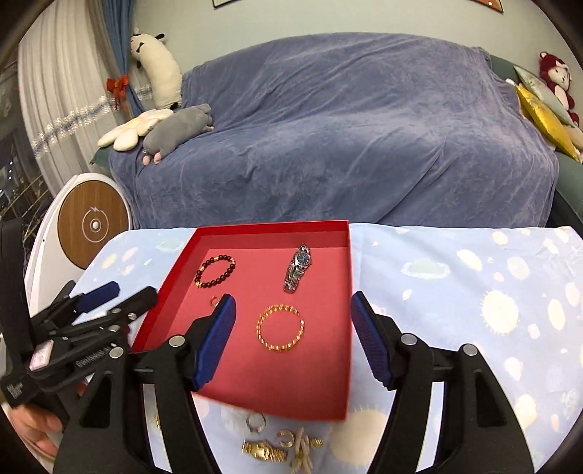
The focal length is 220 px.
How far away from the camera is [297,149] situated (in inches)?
28.53

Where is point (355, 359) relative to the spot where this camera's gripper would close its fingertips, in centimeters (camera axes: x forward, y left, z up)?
(7.3, -6.5, -9.0)

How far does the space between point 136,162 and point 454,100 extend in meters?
1.657

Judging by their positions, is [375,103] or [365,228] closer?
[365,228]

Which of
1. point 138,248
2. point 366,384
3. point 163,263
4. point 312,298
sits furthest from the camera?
point 138,248

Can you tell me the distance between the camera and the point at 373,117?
30.40 inches

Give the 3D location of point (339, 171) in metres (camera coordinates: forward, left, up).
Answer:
(0.708, -0.159, 0.215)

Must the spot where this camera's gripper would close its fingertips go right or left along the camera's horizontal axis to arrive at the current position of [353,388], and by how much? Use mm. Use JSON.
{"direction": "right", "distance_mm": 60}

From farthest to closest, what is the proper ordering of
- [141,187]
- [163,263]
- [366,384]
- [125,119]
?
[125,119]
[141,187]
[163,263]
[366,384]

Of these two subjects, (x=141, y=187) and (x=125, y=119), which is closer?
(x=141, y=187)

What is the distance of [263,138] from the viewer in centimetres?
83.0

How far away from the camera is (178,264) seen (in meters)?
0.297

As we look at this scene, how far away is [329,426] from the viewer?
0.153m

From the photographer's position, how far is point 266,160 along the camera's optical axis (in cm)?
75.8

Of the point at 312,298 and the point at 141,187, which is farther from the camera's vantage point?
the point at 141,187

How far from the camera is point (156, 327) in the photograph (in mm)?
238

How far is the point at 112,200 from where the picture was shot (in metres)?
0.879

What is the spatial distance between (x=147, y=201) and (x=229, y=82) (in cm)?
86.3

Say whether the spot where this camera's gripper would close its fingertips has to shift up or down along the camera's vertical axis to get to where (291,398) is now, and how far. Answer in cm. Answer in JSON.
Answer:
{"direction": "down", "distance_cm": 12.4}

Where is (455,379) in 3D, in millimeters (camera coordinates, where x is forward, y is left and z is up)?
(50, -57, -49)

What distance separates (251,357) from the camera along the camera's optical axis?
0.732 feet

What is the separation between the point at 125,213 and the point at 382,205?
123.7cm

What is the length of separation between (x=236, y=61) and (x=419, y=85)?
42.15 inches

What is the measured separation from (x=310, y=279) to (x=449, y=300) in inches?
7.25

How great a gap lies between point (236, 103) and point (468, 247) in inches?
51.43

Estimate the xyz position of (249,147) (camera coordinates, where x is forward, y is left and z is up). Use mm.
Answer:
(796, 159, 340)

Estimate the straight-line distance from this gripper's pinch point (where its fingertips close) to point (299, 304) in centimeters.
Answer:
14.6
